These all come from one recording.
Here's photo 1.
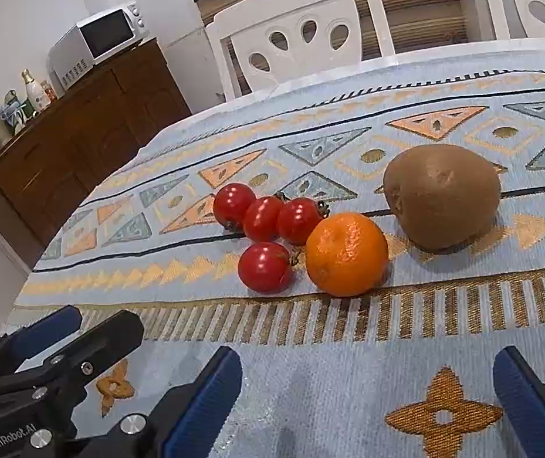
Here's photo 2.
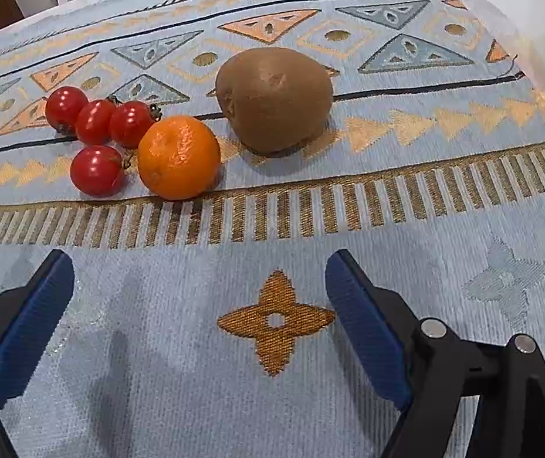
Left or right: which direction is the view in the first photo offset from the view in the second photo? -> left
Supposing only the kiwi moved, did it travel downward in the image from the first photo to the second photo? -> no
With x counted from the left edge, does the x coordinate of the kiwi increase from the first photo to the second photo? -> no
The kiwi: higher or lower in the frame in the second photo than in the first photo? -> higher
